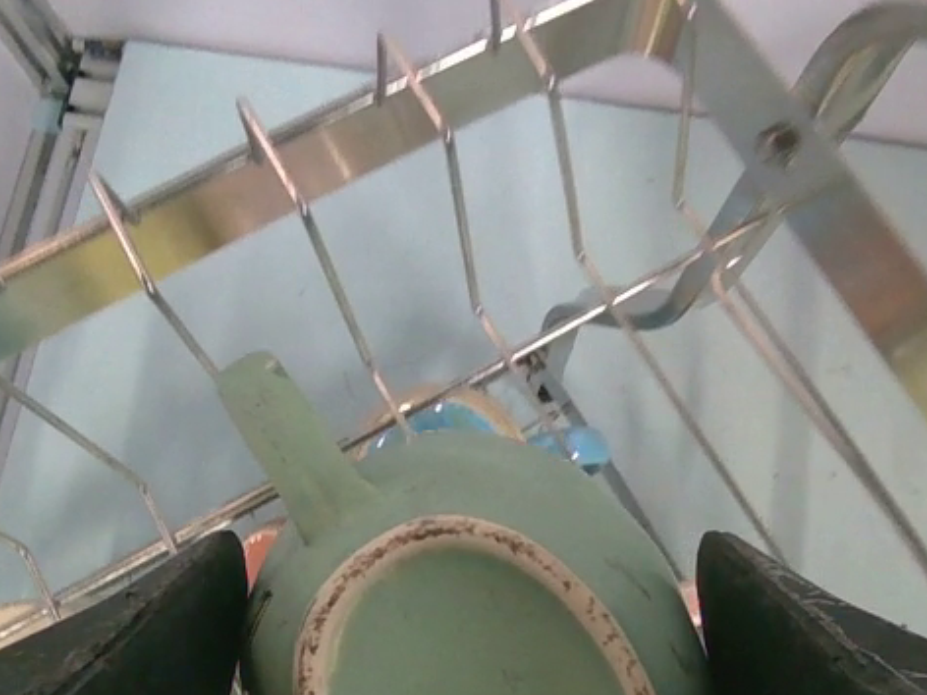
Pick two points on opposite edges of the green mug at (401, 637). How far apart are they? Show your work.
Actual size ≈ 6.4 cm
Edge pixels: (247, 650), (685, 614)
Size in pixels = √((685 − 247)² + (650 − 614)²) = 439 px
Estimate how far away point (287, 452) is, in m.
0.123
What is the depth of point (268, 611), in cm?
12.3
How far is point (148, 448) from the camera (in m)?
0.538
